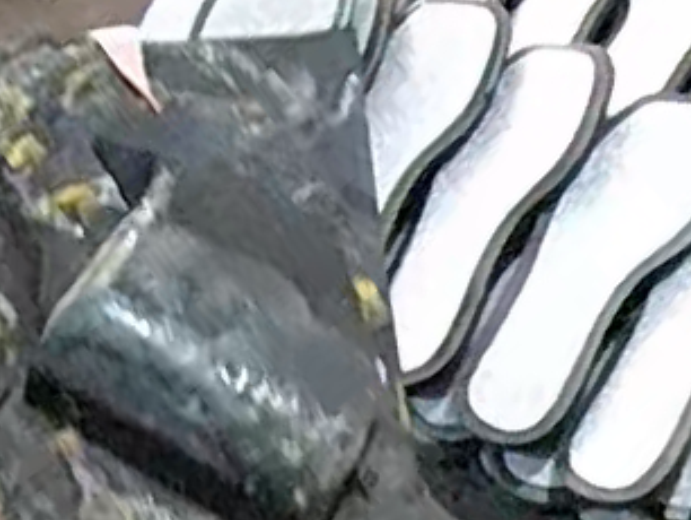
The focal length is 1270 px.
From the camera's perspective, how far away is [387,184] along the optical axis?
0.75m

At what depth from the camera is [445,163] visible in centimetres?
75.2

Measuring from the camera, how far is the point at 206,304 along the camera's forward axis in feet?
1.34

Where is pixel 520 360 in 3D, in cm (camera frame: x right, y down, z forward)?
(9.5, 5.4, 68.5)

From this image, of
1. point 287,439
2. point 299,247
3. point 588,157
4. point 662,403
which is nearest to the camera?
point 287,439

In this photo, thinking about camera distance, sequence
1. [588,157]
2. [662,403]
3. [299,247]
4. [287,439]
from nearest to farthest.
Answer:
[287,439], [299,247], [662,403], [588,157]

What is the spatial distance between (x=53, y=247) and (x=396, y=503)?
139mm

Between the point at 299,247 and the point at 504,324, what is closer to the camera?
the point at 299,247

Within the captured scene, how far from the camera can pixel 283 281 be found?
1.375 feet

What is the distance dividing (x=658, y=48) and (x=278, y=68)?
42.8 centimetres

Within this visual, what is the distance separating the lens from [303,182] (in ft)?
1.46

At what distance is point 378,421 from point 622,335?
30.7 centimetres

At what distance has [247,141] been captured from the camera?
449 mm

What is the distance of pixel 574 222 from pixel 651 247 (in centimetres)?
4.5

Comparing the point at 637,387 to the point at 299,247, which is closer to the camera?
the point at 299,247

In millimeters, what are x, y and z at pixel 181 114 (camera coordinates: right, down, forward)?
(-57, -50, 445)

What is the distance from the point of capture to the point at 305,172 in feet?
1.47

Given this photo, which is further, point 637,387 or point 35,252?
point 637,387

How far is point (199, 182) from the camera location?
17.02 inches

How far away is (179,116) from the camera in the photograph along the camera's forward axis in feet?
1.46

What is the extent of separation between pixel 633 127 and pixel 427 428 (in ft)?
0.70

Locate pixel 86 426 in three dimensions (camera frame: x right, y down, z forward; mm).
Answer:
(-80, 51, 393)

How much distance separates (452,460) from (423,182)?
167 millimetres
